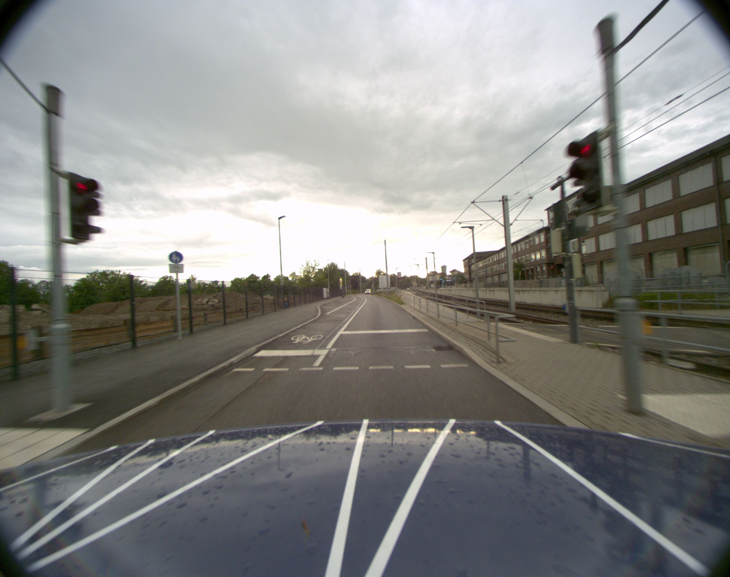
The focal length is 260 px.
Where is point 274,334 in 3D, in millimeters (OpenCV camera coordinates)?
(-3448, 1617, 9567)

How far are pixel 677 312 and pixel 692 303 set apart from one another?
2.37 metres

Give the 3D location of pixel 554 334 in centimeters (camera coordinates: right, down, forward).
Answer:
(612, 141, 835)

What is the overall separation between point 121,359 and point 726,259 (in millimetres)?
48512

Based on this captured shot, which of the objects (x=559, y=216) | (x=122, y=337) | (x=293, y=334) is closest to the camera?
(x=559, y=216)

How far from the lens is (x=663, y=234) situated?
107 ft

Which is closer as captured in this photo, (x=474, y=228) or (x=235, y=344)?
(x=235, y=344)

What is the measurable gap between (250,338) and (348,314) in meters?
8.27

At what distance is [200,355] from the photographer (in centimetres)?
679

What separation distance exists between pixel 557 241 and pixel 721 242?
126 ft

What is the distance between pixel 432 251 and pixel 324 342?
15750mm

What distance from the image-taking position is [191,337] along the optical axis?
967 centimetres

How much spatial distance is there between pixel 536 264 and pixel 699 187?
35088 millimetres

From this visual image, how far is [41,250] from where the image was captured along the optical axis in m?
3.22

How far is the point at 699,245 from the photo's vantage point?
2923 cm

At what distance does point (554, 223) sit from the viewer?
683 centimetres

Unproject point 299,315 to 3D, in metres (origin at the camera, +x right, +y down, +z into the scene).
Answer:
(-4.29, 1.56, 16.42)

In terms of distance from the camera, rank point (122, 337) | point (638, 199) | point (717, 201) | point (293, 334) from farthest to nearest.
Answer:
1. point (638, 199)
2. point (717, 201)
3. point (122, 337)
4. point (293, 334)

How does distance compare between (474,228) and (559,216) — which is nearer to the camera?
(559,216)

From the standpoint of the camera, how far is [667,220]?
32.2 m

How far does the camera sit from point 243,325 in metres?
12.6

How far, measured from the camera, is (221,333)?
1025cm

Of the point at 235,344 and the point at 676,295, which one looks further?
the point at 676,295
